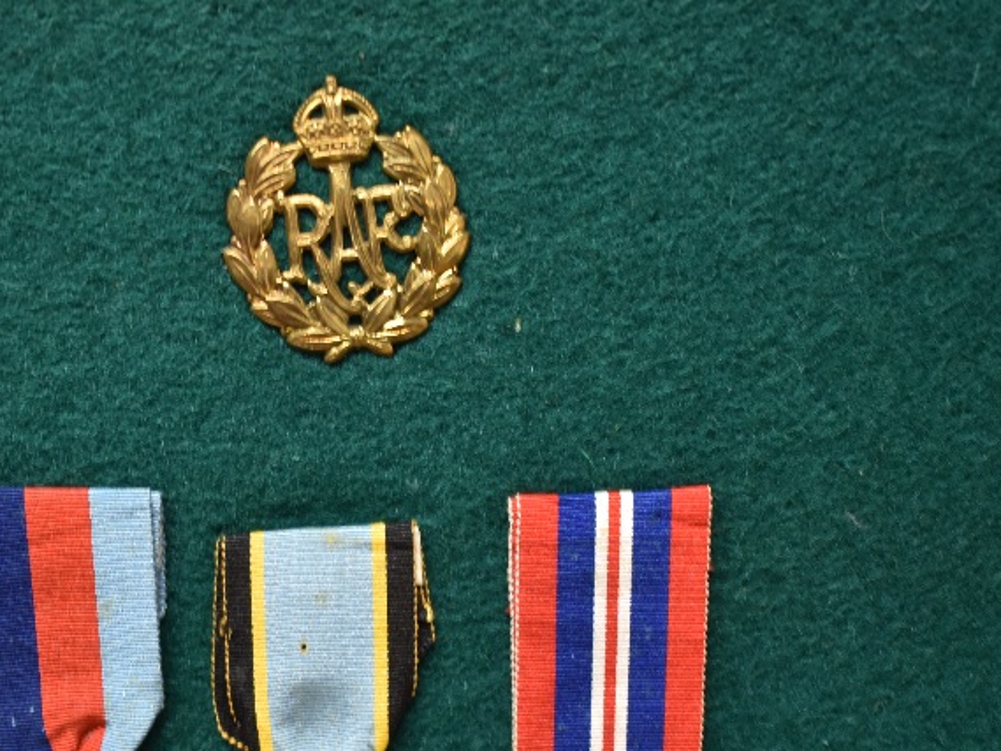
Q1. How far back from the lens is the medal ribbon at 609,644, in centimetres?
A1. 32.8 centimetres

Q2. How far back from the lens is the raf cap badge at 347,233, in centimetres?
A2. 31.7 centimetres

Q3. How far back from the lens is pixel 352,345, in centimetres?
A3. 32.0 centimetres

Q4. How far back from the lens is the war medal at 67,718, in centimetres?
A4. 32.8 centimetres

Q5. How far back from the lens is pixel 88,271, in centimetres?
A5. 32.1 centimetres

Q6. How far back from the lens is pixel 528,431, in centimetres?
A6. 32.4 centimetres

